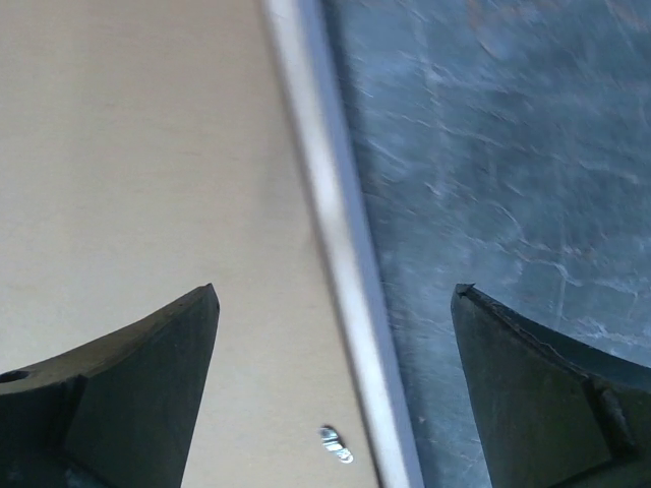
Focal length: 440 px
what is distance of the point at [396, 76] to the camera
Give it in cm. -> 16.8 centimeters
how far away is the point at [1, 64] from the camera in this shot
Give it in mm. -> 239 millimeters
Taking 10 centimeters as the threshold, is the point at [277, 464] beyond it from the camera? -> yes
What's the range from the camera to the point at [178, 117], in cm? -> 21.1 centimeters
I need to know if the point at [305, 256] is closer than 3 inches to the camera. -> no
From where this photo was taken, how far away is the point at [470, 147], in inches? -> 6.6 inches
